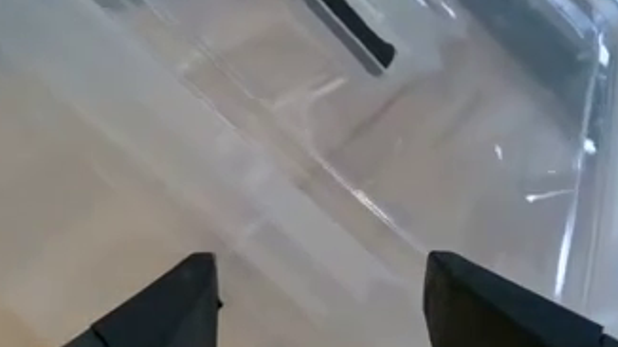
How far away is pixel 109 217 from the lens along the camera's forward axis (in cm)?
26.3

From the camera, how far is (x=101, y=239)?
255mm

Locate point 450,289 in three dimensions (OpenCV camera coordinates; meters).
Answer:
(0.020, 0.017, 0.092)

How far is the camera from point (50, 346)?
22.0cm

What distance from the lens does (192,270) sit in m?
0.09

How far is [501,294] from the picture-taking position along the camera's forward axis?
3.37 inches

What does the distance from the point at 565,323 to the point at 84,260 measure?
0.21m

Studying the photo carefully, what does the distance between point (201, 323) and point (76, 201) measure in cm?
19.2

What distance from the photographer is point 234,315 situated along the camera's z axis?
273 mm

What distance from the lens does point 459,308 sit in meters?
0.09

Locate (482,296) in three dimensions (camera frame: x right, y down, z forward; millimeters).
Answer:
(23, 16, 84)

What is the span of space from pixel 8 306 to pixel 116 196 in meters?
0.07

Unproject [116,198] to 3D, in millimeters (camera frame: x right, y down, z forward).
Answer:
(-87, 11, 270)

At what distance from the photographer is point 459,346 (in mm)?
90

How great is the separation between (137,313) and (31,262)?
0.18 meters

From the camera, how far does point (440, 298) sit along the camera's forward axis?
0.10 metres

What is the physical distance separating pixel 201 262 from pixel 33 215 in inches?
6.90
